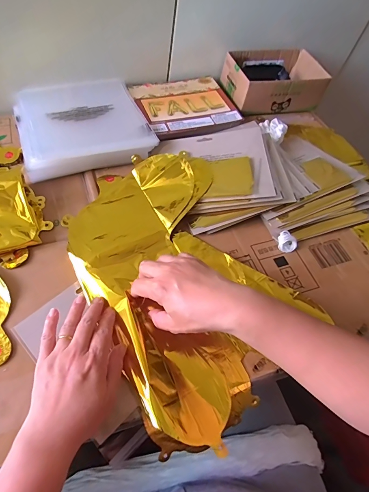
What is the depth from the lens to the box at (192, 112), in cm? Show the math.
Edge pixels: (128, 87), (242, 118)
Actual span parallel to the image plane ~ 24.7 cm
Apparent span = sqrt((242 - 128)**2 + (118 - 87)**2) = 118 px
Focal length ~ 310 px
Distance = focal length * actual span / apparent span = 310 * 24.7 / 118 = 64.9 cm
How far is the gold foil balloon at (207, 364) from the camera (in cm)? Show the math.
Edge pixels: (96, 198), (257, 401)
Actual span parallel to the image plane ~ 35.8 cm
Apparent span = sqrt((257 - 96)**2 + (401 - 198)**2) = 259 px
Distance = focal length * actual span / apparent span = 310 * 35.8 / 259 = 42.8 cm
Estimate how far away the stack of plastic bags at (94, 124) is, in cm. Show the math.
Edge pixels: (24, 166), (158, 139)
Actual span parallel to the image plane ~ 25.3 cm
Apparent span = sqrt((158 - 24)**2 + (166 - 139)**2) = 137 px
Distance = focal length * actual span / apparent span = 310 * 25.3 / 137 = 57.2 cm
